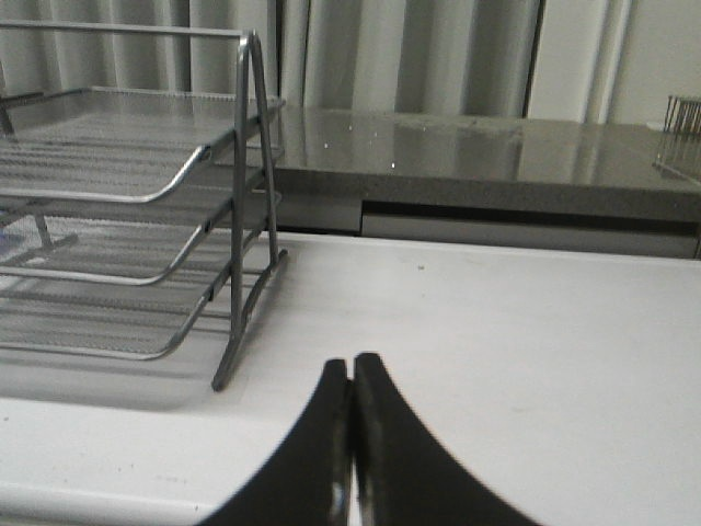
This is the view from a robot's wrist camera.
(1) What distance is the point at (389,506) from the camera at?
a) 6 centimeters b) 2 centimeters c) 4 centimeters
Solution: a
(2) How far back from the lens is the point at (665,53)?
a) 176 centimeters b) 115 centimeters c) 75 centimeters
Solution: b
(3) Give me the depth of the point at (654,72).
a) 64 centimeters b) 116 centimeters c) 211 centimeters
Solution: b
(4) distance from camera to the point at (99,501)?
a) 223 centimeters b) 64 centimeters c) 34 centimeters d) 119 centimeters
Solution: c
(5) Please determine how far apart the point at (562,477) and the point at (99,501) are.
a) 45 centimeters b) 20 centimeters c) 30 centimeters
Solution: c
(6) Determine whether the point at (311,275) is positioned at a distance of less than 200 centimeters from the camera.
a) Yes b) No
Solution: a
